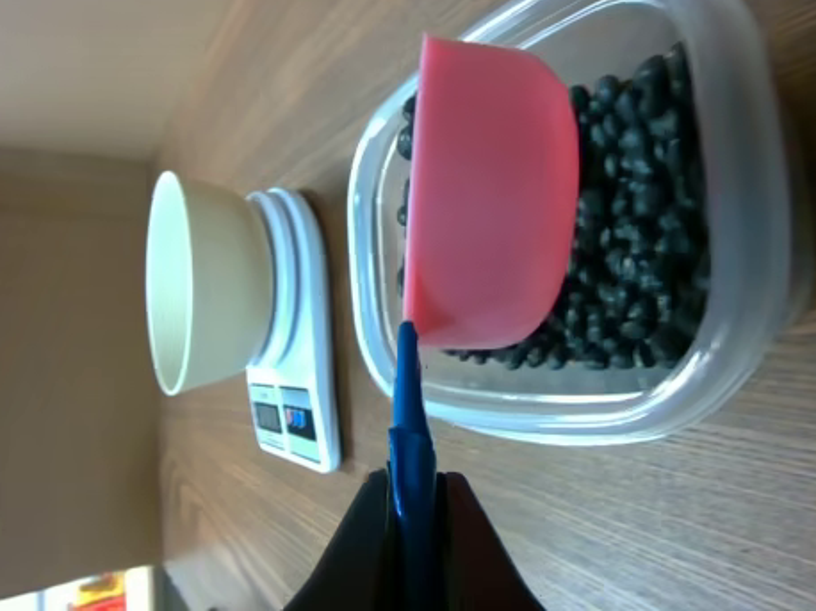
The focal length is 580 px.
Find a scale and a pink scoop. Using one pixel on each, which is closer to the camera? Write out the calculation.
Scale: pixel (289, 369), depth: about 44.4 cm
Pink scoop: pixel (494, 164), depth: about 12.7 cm
Depths: 12.7 < 44.4
Answer: pink scoop
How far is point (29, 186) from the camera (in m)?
1.018
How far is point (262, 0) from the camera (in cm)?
54.5
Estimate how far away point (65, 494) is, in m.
1.016
